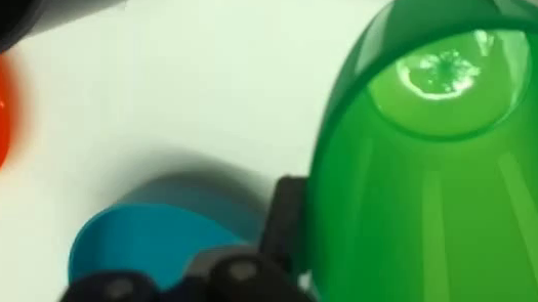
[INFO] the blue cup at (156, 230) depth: 34.2 cm
